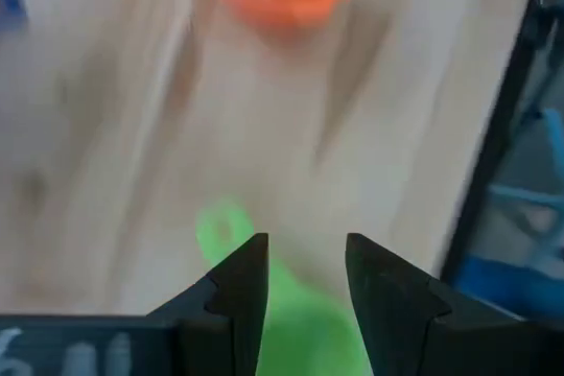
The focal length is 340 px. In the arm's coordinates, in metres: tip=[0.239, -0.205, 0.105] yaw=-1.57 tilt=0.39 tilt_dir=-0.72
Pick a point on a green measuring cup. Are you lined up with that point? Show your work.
Green measuring cup: at (312, 346)
Going straight down, the gripper lands at: (251, 209)
Gap right in the image ≈ 0.045 m
Gap up in the image ≈ -0.102 m
Image right, in the arm's axes = (cos(yaw), sin(yaw)) = (cos(-1.57), sin(-1.57)) = (0.001, -1.000)
Image up, in the arm's axes = (-sin(yaw), cos(yaw)) = (1.000, 0.001)
Move = gap right * image right + gap up * image up = 0.045 * (0.001, -1.000) + (-0.102) * (1.000, 0.001) = (-0.102, -0.045) m
Target = tip + move = (0.239, -0.205) + (-0.102, -0.045) = (0.137, -0.250) m
Length of the move = sqrt((-0.102)^2 + (-0.045)^2) = 0.111 m
Lined up (within 0.02 m)? 0.111 >= 0.02, so no
